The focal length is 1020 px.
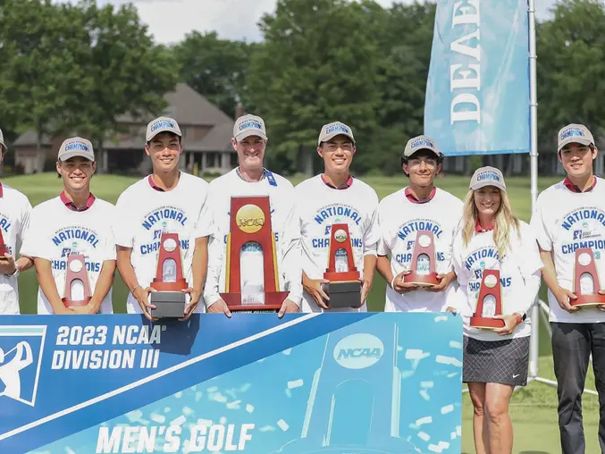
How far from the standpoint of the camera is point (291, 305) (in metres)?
5.58

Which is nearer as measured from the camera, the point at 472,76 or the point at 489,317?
the point at 489,317

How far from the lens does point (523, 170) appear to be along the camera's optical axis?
8032 centimetres

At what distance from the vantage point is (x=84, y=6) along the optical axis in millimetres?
71541

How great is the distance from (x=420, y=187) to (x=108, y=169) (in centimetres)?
7206

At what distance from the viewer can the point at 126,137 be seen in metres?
78.3

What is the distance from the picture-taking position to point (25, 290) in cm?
2052

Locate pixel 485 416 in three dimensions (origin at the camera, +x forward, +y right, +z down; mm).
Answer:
(5518, 985, 1021)

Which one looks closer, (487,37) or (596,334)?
(596,334)

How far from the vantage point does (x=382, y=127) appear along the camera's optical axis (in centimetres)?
7820

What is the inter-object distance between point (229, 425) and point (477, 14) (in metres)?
4.93

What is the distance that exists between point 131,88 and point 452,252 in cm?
6533

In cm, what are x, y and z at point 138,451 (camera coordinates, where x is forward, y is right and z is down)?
(528, -85, 117)

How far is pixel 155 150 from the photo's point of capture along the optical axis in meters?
5.70

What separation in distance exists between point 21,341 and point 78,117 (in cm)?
6459

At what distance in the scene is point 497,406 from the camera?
541cm

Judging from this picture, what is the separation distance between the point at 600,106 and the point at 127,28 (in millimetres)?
32565

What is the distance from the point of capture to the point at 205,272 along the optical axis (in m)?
5.66

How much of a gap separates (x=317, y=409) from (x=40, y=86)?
66.7m

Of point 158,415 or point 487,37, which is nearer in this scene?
point 158,415

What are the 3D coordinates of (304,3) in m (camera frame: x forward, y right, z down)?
(74.28, 0.13, -16.29)
